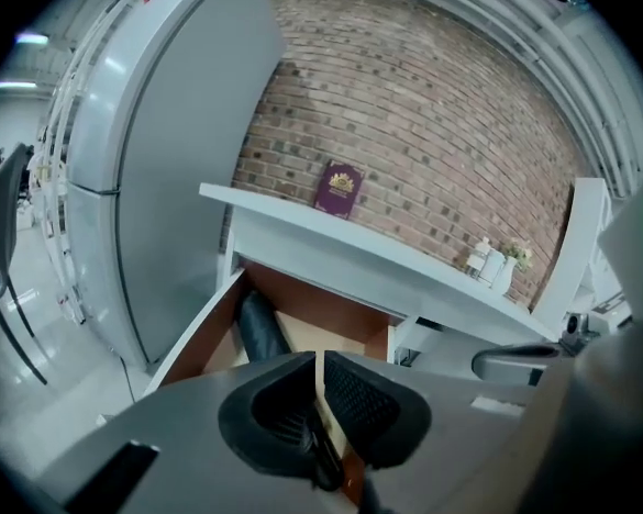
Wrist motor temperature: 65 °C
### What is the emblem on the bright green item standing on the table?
The item is dark purple or maroon rather than green, and its emblem is a gold crown-like design.

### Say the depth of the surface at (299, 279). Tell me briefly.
Estimated at 26cm.

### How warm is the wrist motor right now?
65 °C

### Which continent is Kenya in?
Kenya is in Africa.

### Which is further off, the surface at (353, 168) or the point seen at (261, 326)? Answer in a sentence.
The surface at (353, 168) is further.

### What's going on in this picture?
A black two-fingered gripper is in front of a white table with an open drawer holding a dark, rounded object, with a brick wall behind and a tall grey appliance that looks like a fridge to the left.

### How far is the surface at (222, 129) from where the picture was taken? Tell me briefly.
Roughly 48cm.

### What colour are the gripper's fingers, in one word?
Black

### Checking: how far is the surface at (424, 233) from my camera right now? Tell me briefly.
Depth: 72cm.

